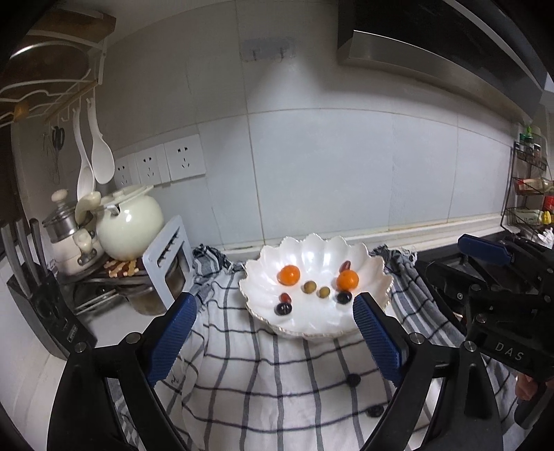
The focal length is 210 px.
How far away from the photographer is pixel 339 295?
379 mm

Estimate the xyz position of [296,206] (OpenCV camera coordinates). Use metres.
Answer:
(0.051, -0.067, 0.491)

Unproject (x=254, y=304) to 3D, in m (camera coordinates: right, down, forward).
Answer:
(-0.035, 0.119, 0.356)

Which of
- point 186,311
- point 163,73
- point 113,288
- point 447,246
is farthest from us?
point 447,246

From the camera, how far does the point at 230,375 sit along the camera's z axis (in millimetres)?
280

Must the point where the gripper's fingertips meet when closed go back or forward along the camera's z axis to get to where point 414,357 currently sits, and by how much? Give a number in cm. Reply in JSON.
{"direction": "back", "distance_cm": 7.4}

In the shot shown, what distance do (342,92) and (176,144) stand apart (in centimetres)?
37.7

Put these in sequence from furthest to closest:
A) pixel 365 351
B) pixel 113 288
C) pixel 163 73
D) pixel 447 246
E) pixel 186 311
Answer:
1. pixel 447 246
2. pixel 113 288
3. pixel 163 73
4. pixel 365 351
5. pixel 186 311

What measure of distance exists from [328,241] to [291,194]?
5.59 inches

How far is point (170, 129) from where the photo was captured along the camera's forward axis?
1.260 ft

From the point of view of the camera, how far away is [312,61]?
0.330 m

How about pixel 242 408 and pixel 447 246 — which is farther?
pixel 447 246

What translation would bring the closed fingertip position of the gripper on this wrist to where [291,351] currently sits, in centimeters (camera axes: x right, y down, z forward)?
(2.9, 15.6, 18.3)

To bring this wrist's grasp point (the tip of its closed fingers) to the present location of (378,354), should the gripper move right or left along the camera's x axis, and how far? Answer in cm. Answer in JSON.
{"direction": "right", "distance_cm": 4.6}

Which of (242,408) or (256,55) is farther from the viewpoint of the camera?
(256,55)

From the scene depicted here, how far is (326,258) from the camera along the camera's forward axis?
0.489 metres

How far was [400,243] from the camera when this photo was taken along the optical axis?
534 millimetres

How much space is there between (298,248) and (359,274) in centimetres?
15.4

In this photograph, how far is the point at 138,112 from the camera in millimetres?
353

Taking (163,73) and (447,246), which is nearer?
(163,73)

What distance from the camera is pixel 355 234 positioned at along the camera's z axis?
53.4 cm

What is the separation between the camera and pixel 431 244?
521 millimetres

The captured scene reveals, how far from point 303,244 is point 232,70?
427 millimetres

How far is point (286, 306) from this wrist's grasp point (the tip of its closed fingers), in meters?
0.259

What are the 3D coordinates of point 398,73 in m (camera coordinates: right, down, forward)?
(0.285, -0.373, 0.319)

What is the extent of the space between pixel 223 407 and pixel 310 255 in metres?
0.372

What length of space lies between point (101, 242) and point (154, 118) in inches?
11.31
